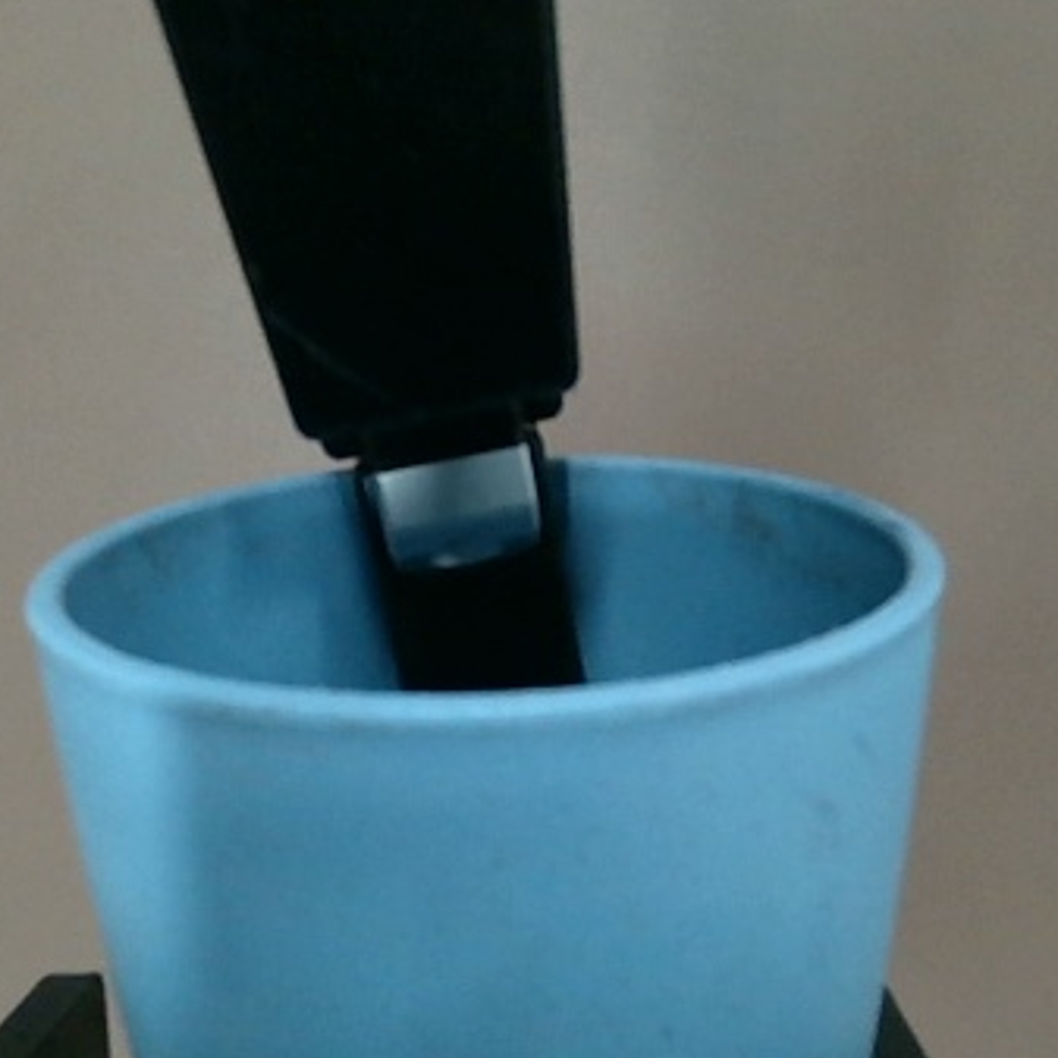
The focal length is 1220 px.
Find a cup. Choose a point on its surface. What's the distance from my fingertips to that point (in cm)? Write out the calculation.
Where the fingertips would meet: pixel (464, 1054), depth ≈ 16.4 cm
Cup: pixel (500, 981), depth ≈ 9.4 cm
Forward = object depth - fingertip depth = 9.4 - 16.4 = -7.0 cm
Right of the fingertips ≈ 0.7 cm
Down from the fingertips ≈ -3.2 cm
Distance = sqrt(forward^2 + right^2 + down^2) = sqrt((-7.0)^2 + 0.7^2 + (-3.2)^2) = 7.7 cm
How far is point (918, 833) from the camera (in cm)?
54.2
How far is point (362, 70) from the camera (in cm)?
11.0
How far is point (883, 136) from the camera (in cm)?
61.1
